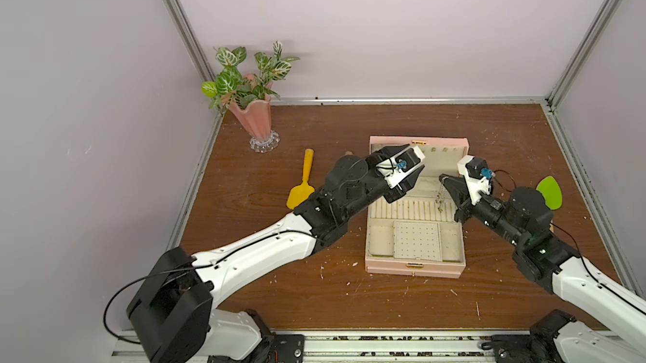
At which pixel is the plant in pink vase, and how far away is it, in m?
(241, 88), 0.966 m
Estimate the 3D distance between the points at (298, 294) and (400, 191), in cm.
41.2
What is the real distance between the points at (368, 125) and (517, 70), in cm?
53.0
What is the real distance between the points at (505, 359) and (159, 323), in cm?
67.4
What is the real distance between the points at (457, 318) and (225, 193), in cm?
70.0
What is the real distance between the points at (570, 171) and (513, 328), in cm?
51.1
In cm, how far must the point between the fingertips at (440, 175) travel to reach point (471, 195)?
10.4
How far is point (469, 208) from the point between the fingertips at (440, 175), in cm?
10.8
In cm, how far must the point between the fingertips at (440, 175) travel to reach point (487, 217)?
13.6
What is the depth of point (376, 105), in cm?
123.8
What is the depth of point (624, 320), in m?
0.477
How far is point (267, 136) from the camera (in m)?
1.090
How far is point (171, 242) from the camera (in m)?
0.972
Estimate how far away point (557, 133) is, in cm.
117.4
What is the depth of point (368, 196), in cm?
64.4
